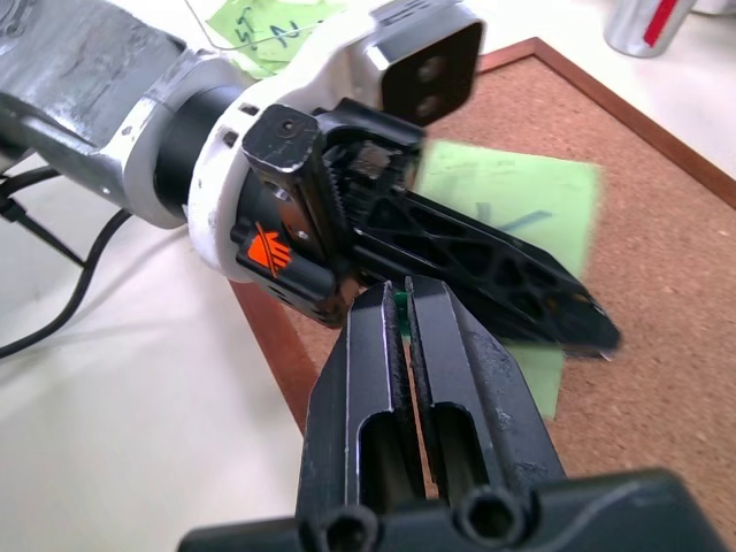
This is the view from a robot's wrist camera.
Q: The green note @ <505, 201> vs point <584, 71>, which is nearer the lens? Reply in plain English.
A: Of the green note @ <505, 201> and point <584, 71>, the one in front from the camera's view is the green note @ <505, 201>.
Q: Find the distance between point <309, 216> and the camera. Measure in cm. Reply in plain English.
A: From where the picture was taken, point <309, 216> is about 10.0 centimeters away.
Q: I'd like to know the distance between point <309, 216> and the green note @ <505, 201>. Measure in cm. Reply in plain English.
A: Taking depth into account, point <309, 216> and the green note @ <505, 201> are 8.2 centimeters apart.
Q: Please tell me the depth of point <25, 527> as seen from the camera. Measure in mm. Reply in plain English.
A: Along the camera's viewing axis, point <25, 527> is 182 millimeters out.
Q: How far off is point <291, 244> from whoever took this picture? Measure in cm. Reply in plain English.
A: Point <291, 244> sits 11.3 centimeters from the camera.
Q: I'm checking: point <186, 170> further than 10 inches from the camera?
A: Nope
